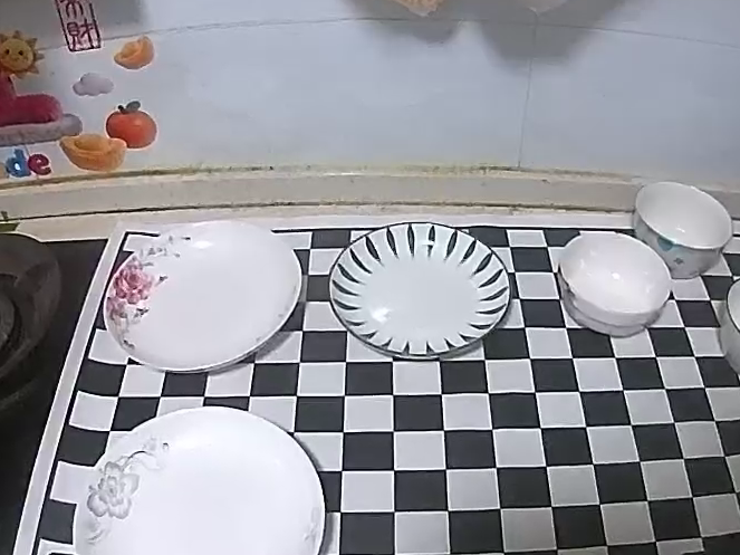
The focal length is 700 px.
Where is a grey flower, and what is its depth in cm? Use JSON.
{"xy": [203, 522], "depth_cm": 54.3}
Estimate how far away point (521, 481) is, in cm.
56.6
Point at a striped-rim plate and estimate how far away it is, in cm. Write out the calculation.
Location: (421, 289)
Endpoints: (329, 292), (510, 292)
Size in pixels = 510 - 329 = 181 px
True size ~ 18.1 cm
Depth = focal length * true size / size in pixels = 700 * 18.1 / 181 = 70.0 cm
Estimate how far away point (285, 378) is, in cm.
63.4
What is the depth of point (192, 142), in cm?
73.3
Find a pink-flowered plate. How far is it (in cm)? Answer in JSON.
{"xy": [207, 295], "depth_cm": 70.1}
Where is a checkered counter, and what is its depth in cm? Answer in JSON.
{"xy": [541, 494], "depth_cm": 55.8}
